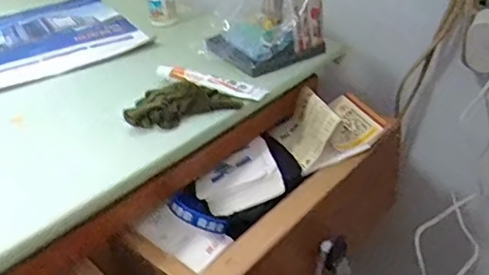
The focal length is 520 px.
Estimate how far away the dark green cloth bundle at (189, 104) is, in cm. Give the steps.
Edges: (122, 114), (244, 104)
Actual span ~ 11.6 cm
Span in the image = sqrt((244 - 122)**2 + (114 - 104)**2) = 122 px
Depth = focal length * actual span / span in the image = 520 * 11.6 / 122 = 49.4 cm
